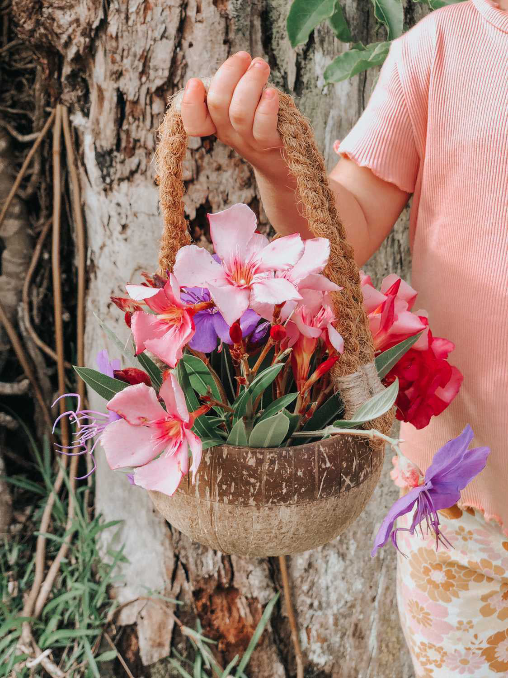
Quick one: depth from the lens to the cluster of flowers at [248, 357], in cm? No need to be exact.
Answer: 46 centimetres
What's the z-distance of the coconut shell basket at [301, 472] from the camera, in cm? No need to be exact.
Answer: 44 centimetres
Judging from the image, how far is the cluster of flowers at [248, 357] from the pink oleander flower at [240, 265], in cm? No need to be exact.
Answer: 6 centimetres
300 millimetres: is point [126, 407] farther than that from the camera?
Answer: Yes
